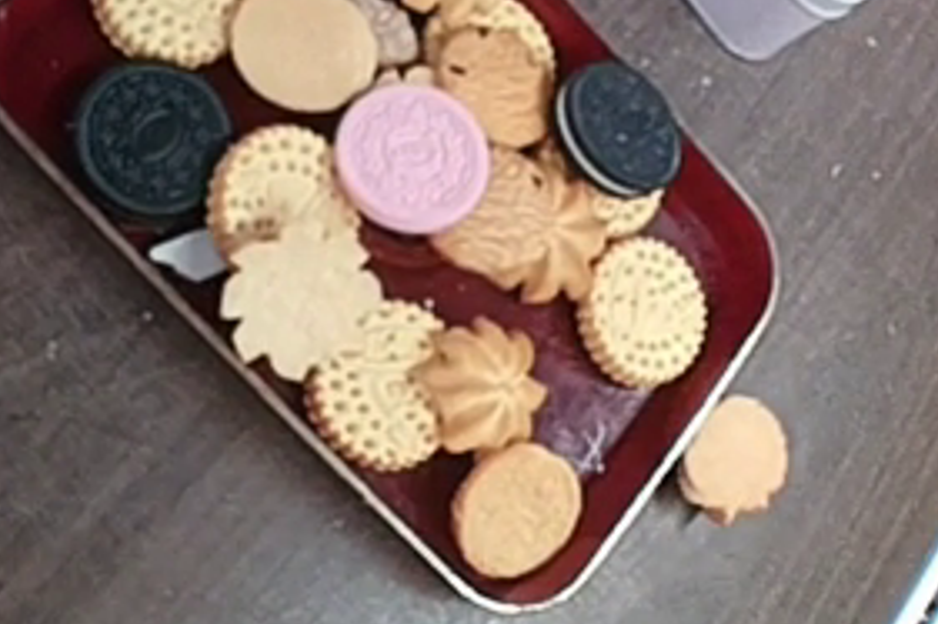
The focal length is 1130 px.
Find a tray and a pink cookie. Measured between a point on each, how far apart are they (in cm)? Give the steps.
Tray: at (38, 45), depth ≈ 31.6 cm
Pink cookie: at (408, 148), depth ≈ 31.9 cm
Difference in the image plane ≈ 11.1 cm
Depth difference = 31.9 − 31.6 = 0.3 cm
Distance = √(difference in the image plane² + depth difference²) = √(11.1² + 0.3²) = 11.1 cm
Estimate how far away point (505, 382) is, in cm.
31.8
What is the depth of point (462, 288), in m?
0.335
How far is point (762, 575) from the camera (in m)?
0.353
